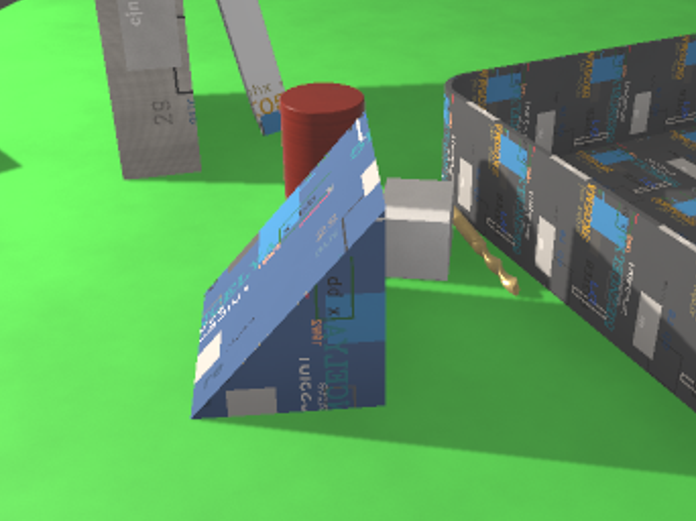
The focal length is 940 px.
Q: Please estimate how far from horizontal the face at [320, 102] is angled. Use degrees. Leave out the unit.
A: 1
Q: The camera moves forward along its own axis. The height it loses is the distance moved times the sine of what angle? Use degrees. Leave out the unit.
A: 31
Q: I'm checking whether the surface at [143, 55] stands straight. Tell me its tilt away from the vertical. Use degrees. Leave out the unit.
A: 0
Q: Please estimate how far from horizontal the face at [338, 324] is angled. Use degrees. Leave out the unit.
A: 90
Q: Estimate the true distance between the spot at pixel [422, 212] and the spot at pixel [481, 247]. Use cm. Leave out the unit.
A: 5
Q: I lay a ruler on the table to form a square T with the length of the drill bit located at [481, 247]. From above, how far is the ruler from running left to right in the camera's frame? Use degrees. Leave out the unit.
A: 16
